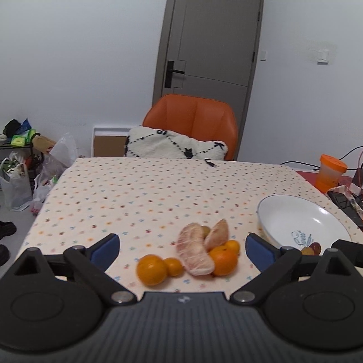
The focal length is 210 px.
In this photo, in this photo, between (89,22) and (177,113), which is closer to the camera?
(177,113)

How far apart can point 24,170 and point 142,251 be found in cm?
150.3

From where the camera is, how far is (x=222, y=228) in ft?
0.99

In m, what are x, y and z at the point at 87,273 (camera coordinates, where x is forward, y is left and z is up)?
(0.070, 0.037, -0.036)

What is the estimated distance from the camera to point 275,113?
1.40 m

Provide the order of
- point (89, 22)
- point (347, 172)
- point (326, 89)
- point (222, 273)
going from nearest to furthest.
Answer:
point (222, 273) < point (347, 172) < point (326, 89) < point (89, 22)

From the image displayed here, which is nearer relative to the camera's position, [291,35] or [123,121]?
[291,35]

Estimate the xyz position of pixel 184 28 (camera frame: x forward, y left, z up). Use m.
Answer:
(1.357, -0.019, 1.237)

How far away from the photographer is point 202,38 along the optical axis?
4.662 feet

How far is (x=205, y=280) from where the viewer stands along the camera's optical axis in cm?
24.4

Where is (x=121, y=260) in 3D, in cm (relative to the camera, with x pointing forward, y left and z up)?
(25.6, 8.0, -10.5)

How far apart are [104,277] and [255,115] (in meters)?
1.84

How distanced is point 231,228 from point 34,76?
1.88 meters

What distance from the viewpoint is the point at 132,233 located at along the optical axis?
0.31 m

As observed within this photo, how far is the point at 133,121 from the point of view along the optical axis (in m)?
1.66

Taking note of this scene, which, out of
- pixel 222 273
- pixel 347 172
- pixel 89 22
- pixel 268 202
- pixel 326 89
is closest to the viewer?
pixel 222 273

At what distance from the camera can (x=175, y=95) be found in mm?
1026

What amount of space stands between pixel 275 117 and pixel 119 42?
4.416ft

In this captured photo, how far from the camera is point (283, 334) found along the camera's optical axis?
3.8 cm

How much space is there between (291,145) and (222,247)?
125.9 centimetres

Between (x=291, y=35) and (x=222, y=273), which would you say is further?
(x=291, y=35)

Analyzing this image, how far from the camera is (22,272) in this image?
0.212 feet

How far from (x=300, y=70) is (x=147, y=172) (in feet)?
4.21
